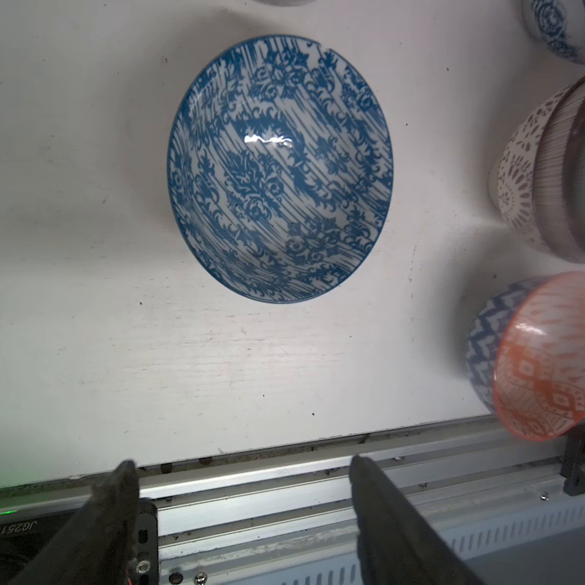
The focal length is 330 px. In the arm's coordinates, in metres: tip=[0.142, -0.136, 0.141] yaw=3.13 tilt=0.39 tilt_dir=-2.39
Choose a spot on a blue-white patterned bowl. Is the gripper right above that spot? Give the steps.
Blue-white patterned bowl: at (279, 153)
Spot straight below the gripper: (192, 329)
Error right in the picture ≈ 0.056 m
Error up in the picture ≈ 0.105 m
Picture right, in the arm's axes = (cos(yaw), sin(yaw)) = (cos(3.13), sin(3.13)) = (-1.000, 0.012)
Picture up, in the arm's axes = (-sin(yaw), cos(yaw)) = (-0.012, -1.000)
Move = error right × picture right + error up × picture up = 0.056 × (-1.000, 0.012) + 0.105 × (-0.012, -1.000) = (-0.057, -0.104) m
Goal = tip + move = (0.142, -0.136) + (-0.057, -0.104) = (0.085, -0.240) m
Length of the move = √((-0.057)² + (-0.104)²) = 0.119 m
Lined up (within 0.02 m)? 0.119 ≥ 0.02, so no
